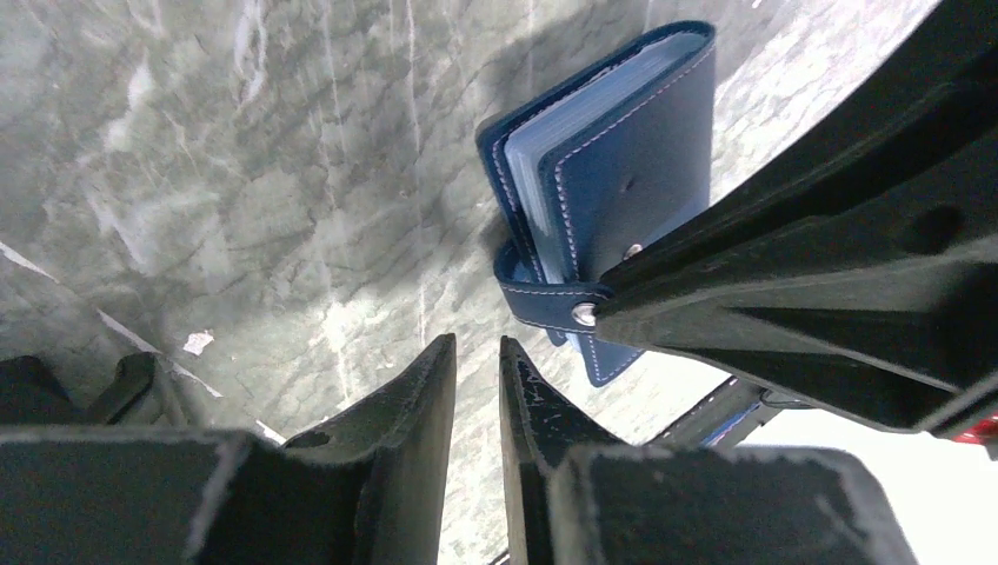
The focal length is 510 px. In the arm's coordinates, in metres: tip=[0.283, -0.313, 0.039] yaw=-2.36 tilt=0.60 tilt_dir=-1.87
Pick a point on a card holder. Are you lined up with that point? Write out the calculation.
Card holder: pixel (597, 155)
Where the gripper would land if lowered vertically: (435, 295)
Error right in the image ≈ 0.034 m
Error up in the image ≈ 0.052 m
Image right, in the arm's axes = (cos(yaw), sin(yaw)) = (cos(-2.36), sin(-2.36)) = (-0.710, -0.704)
Image up, in the arm's axes = (-sin(yaw), cos(yaw)) = (0.704, -0.710)
Move = error right * image right + error up * image up = 0.034 * (-0.710, -0.704) + 0.052 * (0.704, -0.710) = (0.012, -0.061) m
Target = tip + move = (0.283, -0.313) + (0.012, -0.061) = (0.295, -0.374) m
Length of the move = sqrt(0.012^2 + (-0.061)^2) = 0.062 m
Lined up (within 0.02 m)? 0.062 >= 0.02, so no
